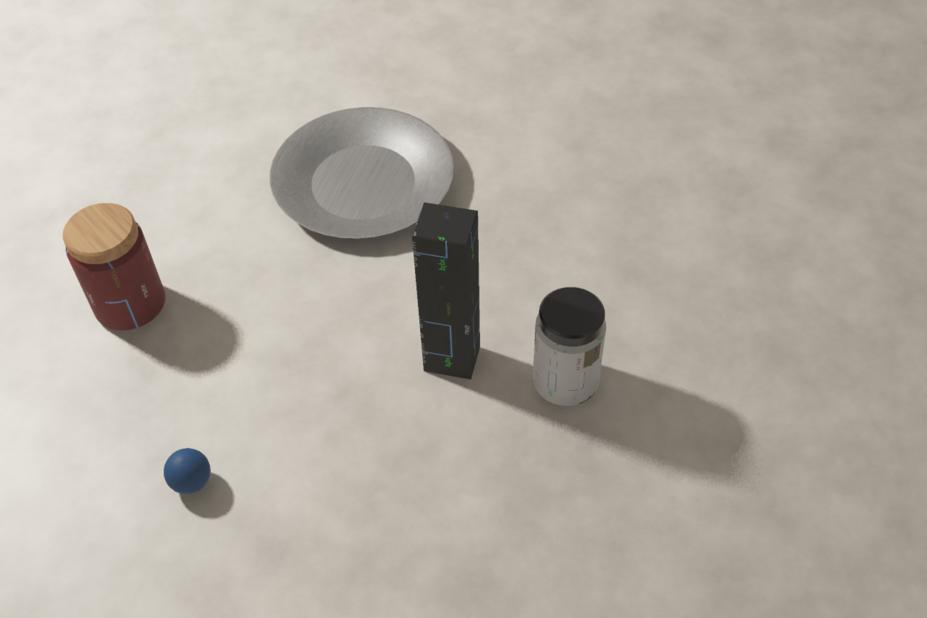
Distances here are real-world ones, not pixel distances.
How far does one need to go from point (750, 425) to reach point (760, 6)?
23.79 inches

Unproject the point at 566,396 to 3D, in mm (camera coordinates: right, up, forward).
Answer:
(91, -77, 983)

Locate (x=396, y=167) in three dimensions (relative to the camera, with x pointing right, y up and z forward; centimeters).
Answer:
(-7.2, 15.2, 118.8)

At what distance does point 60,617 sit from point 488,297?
47.5cm

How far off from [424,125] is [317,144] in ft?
0.384

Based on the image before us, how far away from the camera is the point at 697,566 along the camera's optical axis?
0.905 m

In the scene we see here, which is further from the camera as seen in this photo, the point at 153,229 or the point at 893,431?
the point at 153,229

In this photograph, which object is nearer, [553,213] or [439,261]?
[439,261]

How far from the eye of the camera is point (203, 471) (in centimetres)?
93.7

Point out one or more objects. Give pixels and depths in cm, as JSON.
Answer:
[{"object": "ball", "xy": [187, 471], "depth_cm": 92.9}, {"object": "jar", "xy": [114, 265], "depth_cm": 99.1}]

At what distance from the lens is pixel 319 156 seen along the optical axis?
3.928ft

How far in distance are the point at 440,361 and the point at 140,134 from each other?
47.3cm

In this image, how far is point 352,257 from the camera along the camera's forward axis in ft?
3.663

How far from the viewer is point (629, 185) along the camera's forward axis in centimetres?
117.0

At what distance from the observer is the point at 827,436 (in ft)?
3.209

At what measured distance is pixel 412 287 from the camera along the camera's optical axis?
109.1 cm

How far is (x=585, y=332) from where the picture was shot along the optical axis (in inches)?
36.25

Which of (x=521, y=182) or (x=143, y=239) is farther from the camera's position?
(x=521, y=182)
